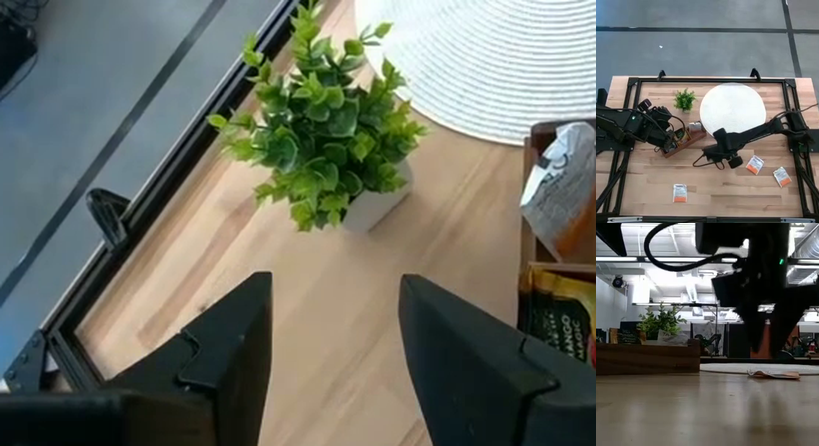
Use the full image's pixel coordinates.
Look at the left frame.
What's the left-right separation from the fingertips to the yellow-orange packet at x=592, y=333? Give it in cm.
right: 14.2
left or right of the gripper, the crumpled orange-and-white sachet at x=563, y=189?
right
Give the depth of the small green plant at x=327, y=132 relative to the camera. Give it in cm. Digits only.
26.2
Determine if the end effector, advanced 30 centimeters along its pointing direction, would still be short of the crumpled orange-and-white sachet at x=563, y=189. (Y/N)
N
